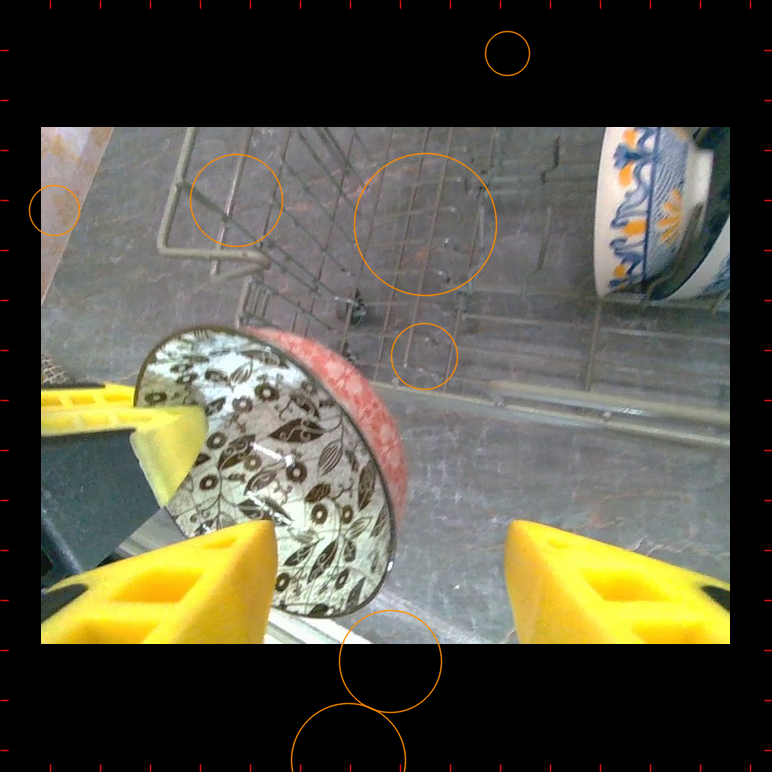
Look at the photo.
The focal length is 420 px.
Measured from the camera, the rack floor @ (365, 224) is 450 mm away.
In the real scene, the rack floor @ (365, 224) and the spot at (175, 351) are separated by 345 mm, point to point.
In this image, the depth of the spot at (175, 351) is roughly 147 mm.
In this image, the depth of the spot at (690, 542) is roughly 306 mm.
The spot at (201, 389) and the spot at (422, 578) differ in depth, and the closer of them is the spot at (201, 389).
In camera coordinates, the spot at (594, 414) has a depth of 341 mm.
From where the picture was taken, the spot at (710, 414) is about 318 mm away.
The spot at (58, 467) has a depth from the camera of 127 mm.
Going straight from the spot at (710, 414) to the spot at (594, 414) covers 81 mm.
